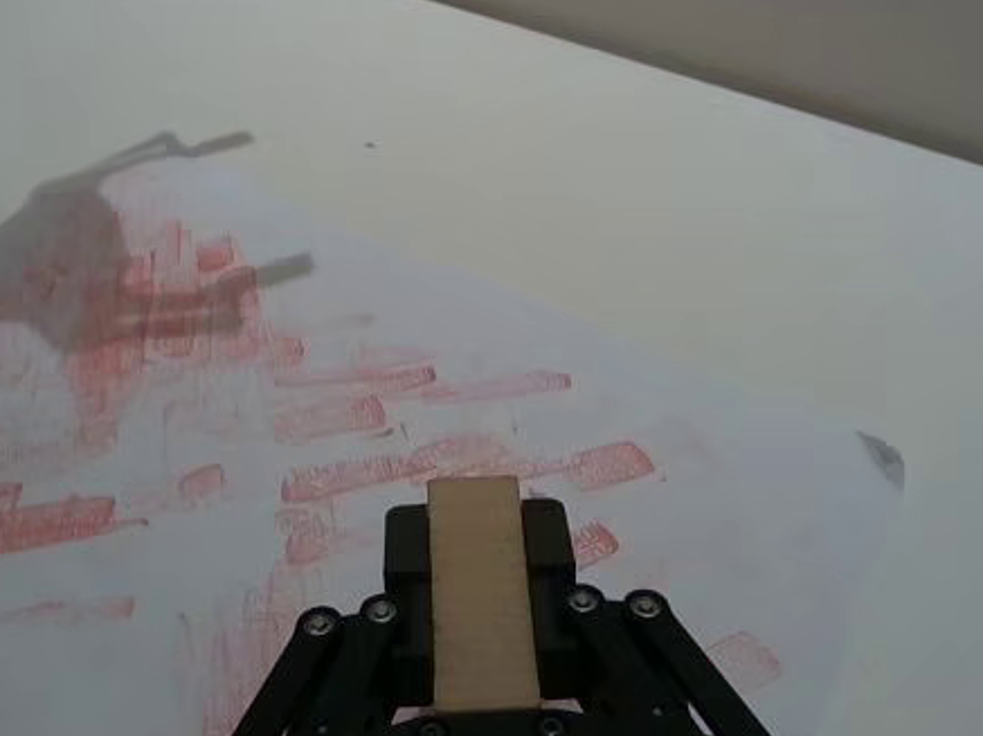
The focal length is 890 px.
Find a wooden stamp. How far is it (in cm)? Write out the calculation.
Location: (478, 608)
Endpoints: (433, 596), (529, 590)
Apparent span = √((529 − 433)² + (596 − 590)²) = 96 px
True span ≈ 1.6 cm
Distance = focal length × true span / apparent span = 890 × 1.6 / 96 = 14.8 cm
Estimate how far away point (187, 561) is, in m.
0.220
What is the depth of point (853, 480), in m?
0.226
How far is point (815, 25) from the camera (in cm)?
33.0
